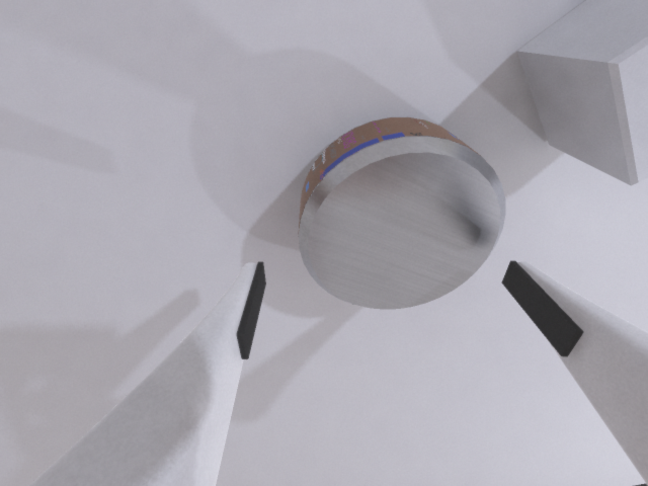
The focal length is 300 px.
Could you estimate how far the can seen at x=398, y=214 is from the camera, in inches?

I'd say 4.5 inches.

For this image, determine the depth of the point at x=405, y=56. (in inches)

I'd estimate 4.5 inches.

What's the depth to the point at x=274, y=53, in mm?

The camera is 112 millimetres from the point at x=274, y=53.

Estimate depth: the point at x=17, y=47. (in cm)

10.8 centimetres or so.

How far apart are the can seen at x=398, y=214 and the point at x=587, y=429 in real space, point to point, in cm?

About 38.8 centimetres, straight-line.

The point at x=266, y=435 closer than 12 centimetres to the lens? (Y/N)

N

